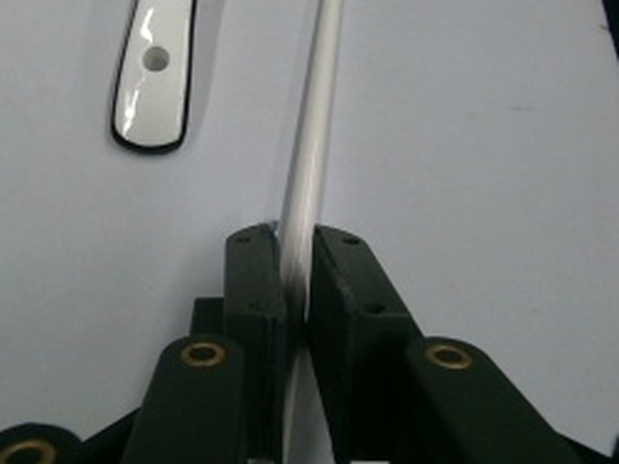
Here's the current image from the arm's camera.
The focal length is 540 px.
<question>The white chopstick near (x=315, y=128) or the surface at (x=202, y=364): which one is farther away from the camera?</question>
<answer>The white chopstick near (x=315, y=128) is further away.</answer>
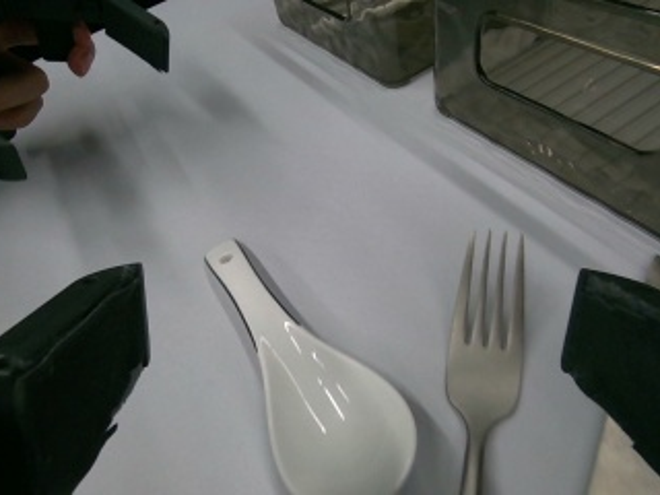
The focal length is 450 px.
<question>The surface at (x=38, y=29) or the spoon near (x=326, y=407): which one is farther away from the camera?</question>
<answer>The surface at (x=38, y=29) is further away.</answer>
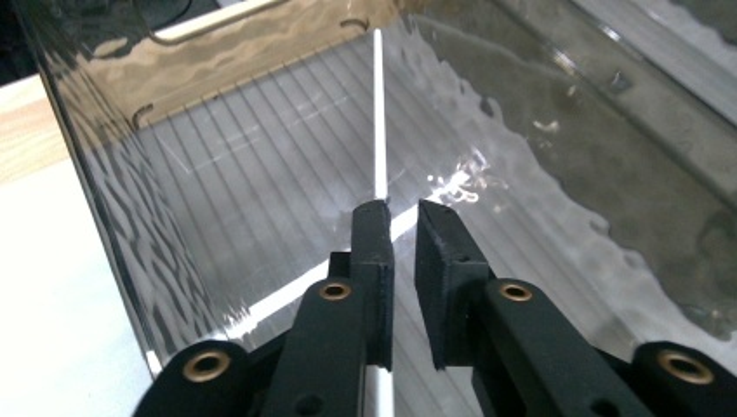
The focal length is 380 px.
<question>The chopstick near (x=378, y=112) or the surface at (x=640, y=155): which one is farther away from the camera?</question>
<answer>The chopstick near (x=378, y=112) is further away.</answer>
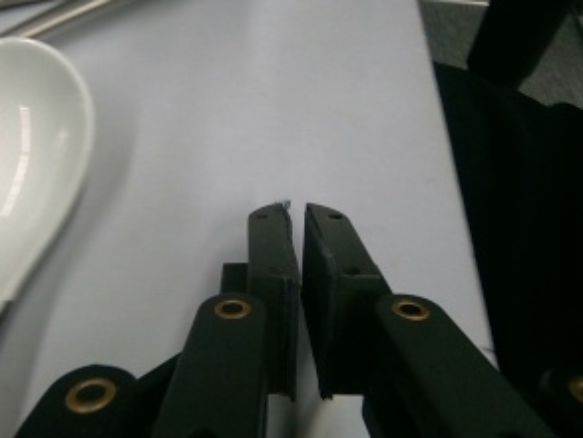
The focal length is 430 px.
<question>The white ceramic spoon near (x=4, y=164) or the surface at (x=199, y=20): which one is farther away from the camera?</question>
<answer>The surface at (x=199, y=20) is further away.</answer>
